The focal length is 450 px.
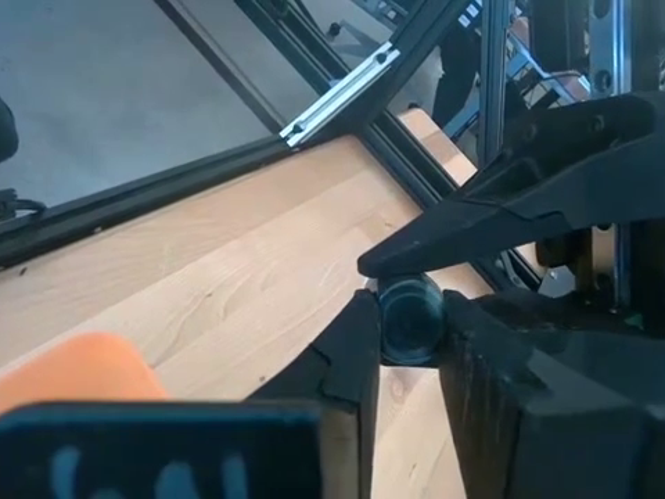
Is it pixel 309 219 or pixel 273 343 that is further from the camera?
pixel 309 219

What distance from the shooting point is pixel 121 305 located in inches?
11.49

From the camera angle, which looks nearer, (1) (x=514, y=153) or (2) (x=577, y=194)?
(2) (x=577, y=194)

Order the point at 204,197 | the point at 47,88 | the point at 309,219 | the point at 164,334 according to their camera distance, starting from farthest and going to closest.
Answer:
the point at 47,88 > the point at 309,219 > the point at 204,197 > the point at 164,334

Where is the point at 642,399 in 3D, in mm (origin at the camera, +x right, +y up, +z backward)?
(84, -41, -115)

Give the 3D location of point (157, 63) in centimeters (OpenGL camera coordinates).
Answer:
(-63.4, 67.9, -167.1)

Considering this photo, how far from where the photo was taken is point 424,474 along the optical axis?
0.333 metres

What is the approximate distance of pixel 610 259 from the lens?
5.17 inches

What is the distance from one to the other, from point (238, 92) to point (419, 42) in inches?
59.02

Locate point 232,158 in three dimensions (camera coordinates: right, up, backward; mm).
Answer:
(-90, 82, -413)

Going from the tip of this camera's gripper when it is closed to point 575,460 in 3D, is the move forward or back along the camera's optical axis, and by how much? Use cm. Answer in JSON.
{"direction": "back", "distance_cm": 6.2}

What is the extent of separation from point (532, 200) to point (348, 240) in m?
0.329

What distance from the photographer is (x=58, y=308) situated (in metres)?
0.273

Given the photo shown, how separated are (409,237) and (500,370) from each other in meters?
0.050

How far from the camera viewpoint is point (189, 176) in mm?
375

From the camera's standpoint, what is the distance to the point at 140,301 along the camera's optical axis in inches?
11.77

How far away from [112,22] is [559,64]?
75.31 inches

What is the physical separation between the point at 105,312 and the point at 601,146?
27.8 cm

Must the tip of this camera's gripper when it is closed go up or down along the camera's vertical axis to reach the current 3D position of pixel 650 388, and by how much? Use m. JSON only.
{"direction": "down", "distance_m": 0.019}

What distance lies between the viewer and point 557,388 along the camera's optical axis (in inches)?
2.41

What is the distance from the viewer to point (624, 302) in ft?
0.435

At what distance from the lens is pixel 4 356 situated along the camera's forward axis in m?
0.246

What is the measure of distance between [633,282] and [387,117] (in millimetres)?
470

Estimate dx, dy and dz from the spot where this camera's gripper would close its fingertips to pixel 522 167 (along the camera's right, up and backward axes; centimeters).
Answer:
(4.0, 4.4, -2.5)

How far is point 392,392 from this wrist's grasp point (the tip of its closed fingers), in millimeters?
272

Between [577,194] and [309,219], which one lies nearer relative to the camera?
[577,194]

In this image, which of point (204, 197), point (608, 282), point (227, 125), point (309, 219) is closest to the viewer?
point (608, 282)
